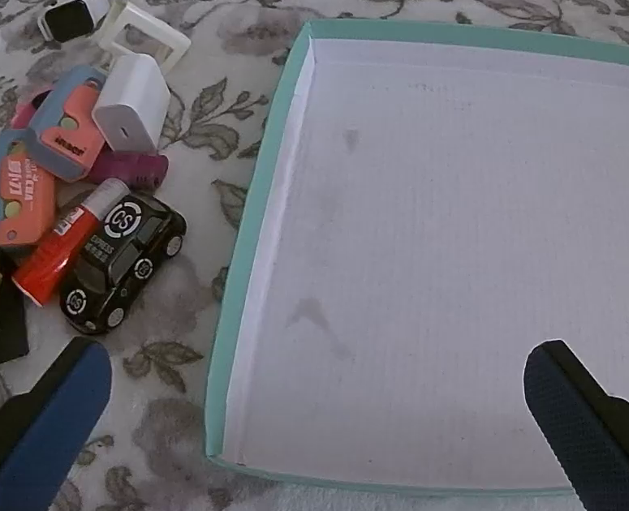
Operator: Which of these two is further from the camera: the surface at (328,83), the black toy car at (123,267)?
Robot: the surface at (328,83)
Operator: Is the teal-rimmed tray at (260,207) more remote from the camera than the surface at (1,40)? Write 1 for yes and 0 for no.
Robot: 0
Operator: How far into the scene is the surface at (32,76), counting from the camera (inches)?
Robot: 12 in
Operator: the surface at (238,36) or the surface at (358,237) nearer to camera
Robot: the surface at (358,237)
